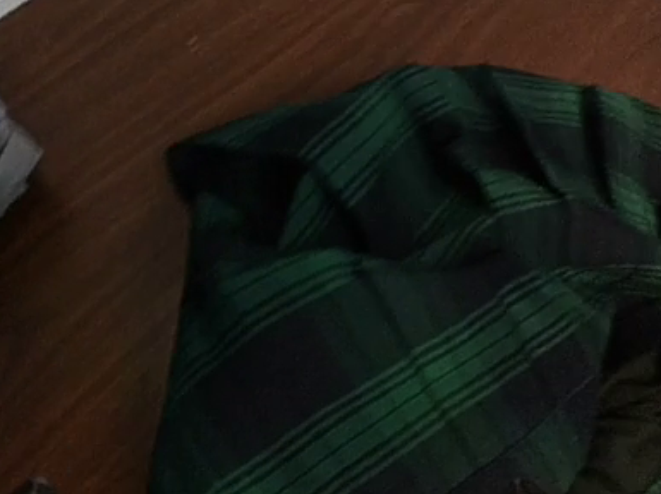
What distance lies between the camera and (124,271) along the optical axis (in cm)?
33.2

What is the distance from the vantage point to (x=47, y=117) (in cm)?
36.5

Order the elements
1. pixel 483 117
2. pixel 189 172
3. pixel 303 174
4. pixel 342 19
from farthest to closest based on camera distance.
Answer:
pixel 342 19, pixel 483 117, pixel 189 172, pixel 303 174

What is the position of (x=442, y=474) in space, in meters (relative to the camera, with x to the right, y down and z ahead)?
(0.050, 0.098, 0.235)

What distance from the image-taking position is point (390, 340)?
0.246 meters

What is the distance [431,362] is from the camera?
0.810 feet

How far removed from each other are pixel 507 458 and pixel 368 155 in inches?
6.39

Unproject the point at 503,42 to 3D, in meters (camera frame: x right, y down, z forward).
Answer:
(0.152, -0.174, 0.461)

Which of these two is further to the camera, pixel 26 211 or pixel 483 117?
pixel 483 117

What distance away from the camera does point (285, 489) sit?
23.3 centimetres

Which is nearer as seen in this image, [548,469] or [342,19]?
[548,469]

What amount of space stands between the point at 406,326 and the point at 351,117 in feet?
0.369

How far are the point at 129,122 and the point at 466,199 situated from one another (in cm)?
22.8

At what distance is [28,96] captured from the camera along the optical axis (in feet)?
1.212

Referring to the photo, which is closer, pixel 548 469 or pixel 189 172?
pixel 548 469

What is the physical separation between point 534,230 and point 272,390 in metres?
0.171

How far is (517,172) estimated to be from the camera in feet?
1.091

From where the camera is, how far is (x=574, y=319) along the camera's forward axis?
0.899 feet

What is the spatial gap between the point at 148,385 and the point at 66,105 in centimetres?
20.8

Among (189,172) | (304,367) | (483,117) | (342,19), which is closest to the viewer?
(304,367)

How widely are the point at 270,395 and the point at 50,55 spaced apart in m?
0.316

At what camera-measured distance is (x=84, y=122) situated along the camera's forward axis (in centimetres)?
36.8

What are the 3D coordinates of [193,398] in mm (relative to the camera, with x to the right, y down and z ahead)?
(-61, 70, 251)
